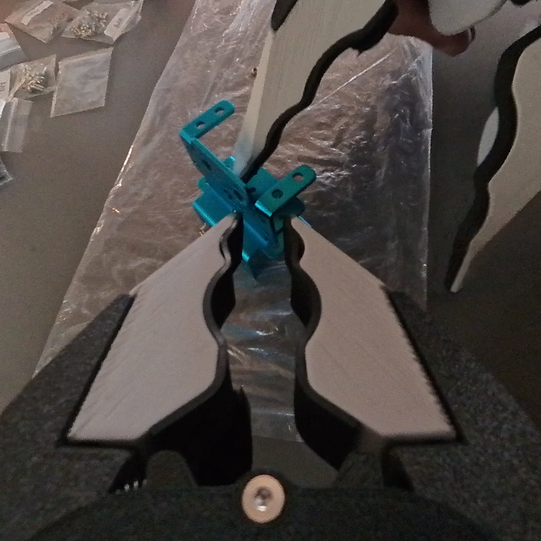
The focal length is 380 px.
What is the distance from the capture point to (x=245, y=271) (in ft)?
0.619

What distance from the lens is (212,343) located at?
0.266ft

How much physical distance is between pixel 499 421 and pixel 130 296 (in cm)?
8.1

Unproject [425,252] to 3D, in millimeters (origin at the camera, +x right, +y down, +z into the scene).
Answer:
(74, -9, 180)

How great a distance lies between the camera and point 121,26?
0.904ft

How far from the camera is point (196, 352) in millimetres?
79

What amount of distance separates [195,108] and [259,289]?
5.18 inches

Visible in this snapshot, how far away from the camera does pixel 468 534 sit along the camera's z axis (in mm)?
50

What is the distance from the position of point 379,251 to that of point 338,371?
0.119 meters

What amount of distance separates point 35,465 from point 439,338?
0.078 metres

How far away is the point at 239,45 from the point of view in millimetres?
255

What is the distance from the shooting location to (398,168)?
20.0 cm

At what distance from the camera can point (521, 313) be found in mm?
164

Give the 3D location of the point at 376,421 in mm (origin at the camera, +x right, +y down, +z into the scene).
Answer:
(18, 26, 67)

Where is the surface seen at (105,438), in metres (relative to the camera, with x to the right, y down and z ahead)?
(-0.027, 0.028, 0.064)

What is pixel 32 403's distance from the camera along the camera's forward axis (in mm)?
69
